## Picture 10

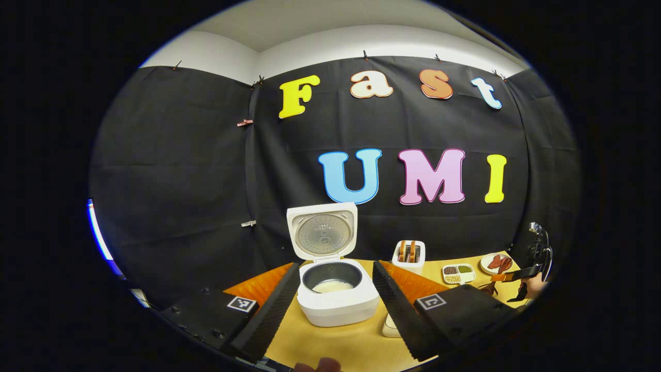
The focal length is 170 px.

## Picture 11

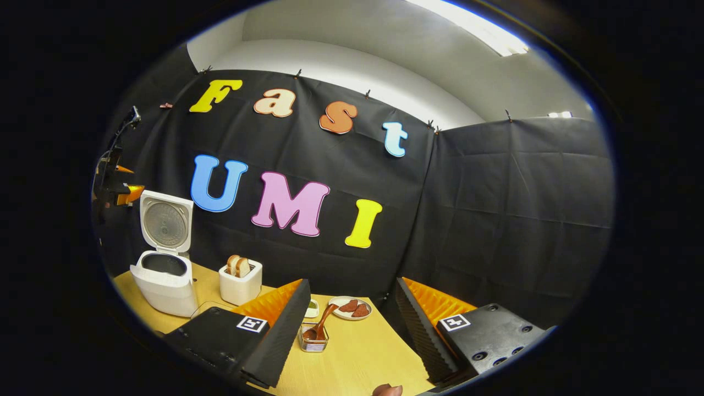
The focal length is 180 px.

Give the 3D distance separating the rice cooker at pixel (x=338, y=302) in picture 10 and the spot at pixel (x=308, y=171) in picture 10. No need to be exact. It comes to 767 millimeters.
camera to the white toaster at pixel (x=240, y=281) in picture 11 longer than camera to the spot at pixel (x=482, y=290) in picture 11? no
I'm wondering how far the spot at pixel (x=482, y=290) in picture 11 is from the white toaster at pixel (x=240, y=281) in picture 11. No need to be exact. approx 1043 millimeters
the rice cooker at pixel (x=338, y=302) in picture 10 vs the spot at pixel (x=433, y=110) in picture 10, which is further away The spot at pixel (x=433, y=110) in picture 10, I'd say.
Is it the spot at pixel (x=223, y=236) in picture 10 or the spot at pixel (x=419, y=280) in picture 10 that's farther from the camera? The spot at pixel (x=223, y=236) in picture 10.
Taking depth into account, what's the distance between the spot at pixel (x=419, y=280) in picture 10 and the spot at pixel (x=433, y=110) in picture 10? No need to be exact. 914 millimeters or so.
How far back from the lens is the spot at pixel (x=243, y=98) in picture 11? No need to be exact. The depth is 737 millimeters.
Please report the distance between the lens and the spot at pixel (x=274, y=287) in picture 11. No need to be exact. 811 millimeters, roughly.
